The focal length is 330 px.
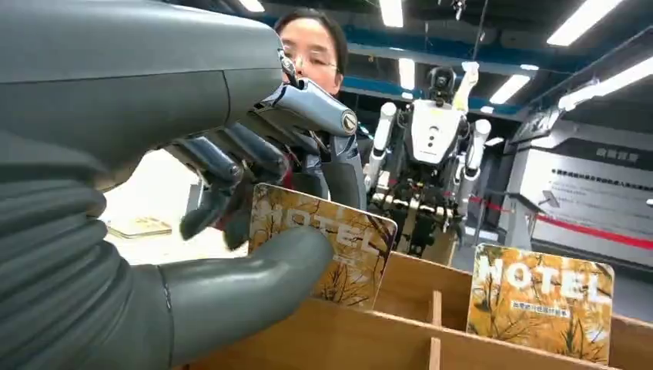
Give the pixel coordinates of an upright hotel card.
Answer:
(353,266)

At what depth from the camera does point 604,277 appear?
3.91 inches

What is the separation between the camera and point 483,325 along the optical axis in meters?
0.10

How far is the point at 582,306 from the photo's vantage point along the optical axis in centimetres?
9.9

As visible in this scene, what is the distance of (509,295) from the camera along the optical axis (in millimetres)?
102
